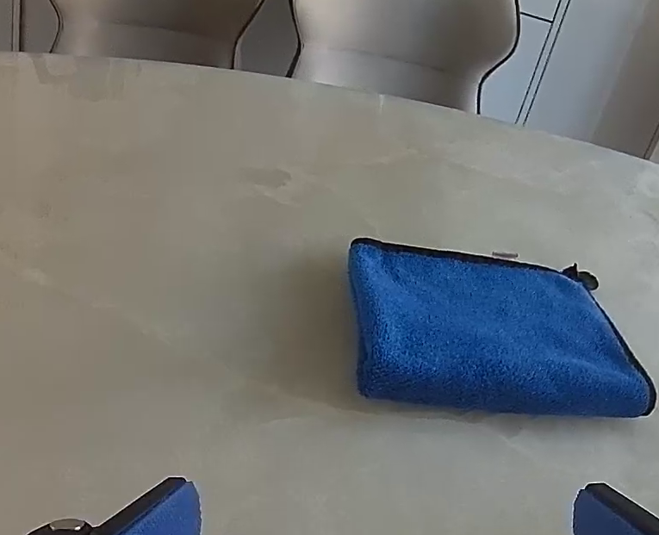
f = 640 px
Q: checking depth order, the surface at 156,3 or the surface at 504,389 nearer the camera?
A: The surface at 504,389
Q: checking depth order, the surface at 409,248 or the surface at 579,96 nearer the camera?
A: The surface at 409,248
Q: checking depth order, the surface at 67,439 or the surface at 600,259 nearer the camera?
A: The surface at 67,439
